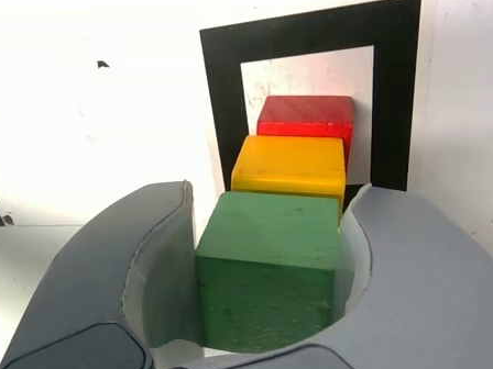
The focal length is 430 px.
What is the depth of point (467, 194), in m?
0.219
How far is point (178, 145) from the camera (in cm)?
24.5
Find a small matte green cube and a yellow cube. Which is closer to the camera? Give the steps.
Small matte green cube: at (267, 247), depth ≈ 12.1 cm
Yellow cube: at (275, 164), depth ≈ 16.2 cm
Comparison: 12.1 < 16.2
Closer: small matte green cube
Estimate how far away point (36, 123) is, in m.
0.261
